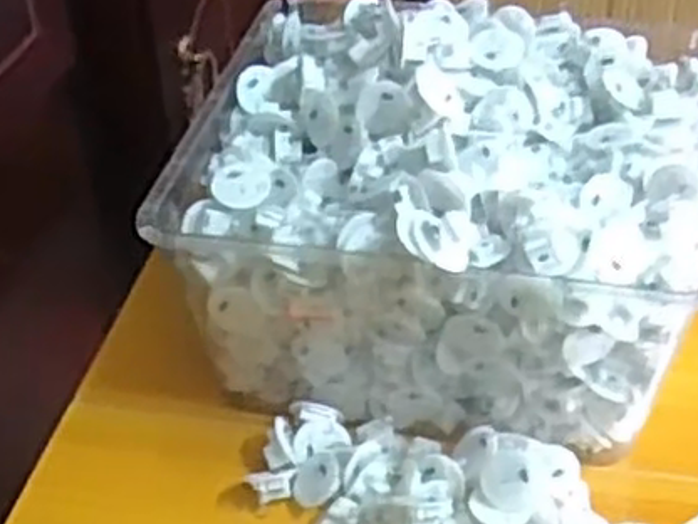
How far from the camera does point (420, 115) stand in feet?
2.109

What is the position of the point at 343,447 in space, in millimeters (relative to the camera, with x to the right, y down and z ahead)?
(-3, 105, 624)

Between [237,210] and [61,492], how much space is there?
0.630 ft

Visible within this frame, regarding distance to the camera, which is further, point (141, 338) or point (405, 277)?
point (141, 338)

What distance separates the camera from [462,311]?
57.6 cm

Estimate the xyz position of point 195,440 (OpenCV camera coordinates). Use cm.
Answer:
(-9.2, 10.7, 65.9)

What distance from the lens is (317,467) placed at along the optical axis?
0.617 m

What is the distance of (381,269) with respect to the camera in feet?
1.869

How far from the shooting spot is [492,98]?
25.79 inches

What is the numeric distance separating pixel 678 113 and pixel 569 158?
0.247ft

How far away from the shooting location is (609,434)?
0.630 metres

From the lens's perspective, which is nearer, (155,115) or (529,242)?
(529,242)

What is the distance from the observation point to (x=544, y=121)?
67.8 centimetres

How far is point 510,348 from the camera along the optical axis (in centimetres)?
59.5

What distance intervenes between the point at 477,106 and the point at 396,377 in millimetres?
169

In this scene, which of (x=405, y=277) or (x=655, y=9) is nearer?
(x=405, y=277)

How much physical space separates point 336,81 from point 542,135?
13.3 cm

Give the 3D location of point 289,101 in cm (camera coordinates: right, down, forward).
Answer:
(-3.7, -10.0, 69.8)

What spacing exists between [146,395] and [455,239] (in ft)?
0.826

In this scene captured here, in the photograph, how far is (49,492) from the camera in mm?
633

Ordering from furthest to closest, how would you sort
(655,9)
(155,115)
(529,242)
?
(655,9), (155,115), (529,242)

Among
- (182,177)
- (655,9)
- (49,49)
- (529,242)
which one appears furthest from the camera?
(655,9)
